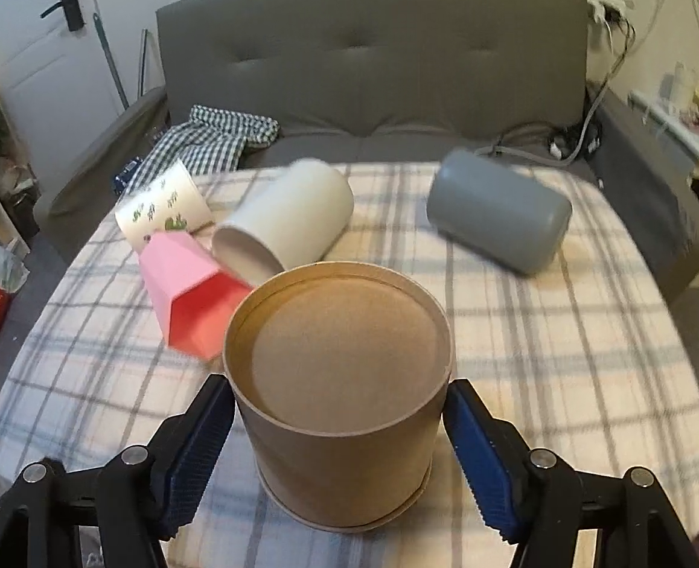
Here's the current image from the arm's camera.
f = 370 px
What's the camera depth reading for the brown cup at (340, 399)? 10.7 centimeters.
How far away does point (22, 323) sit from the point where this was shot? 97.4 centimeters.
Not the pixel distance, the real one: how far is the gray cup at (500, 218) from the brown cup at (340, 399)? 19.4 centimeters.
Is point (451, 162) or is point (212, 560) the farther one from the camera? Point (451, 162).
Give the depth of the gray cup at (500, 218) relative to the camera. 24.5 centimeters.
which is nearer, point (478, 215) or point (436, 396) Point (436, 396).
Distance between point (436, 396) and point (212, 560) please 15.7 centimeters.
Camera-to-point (611, 242) range? 28.4 centimeters.
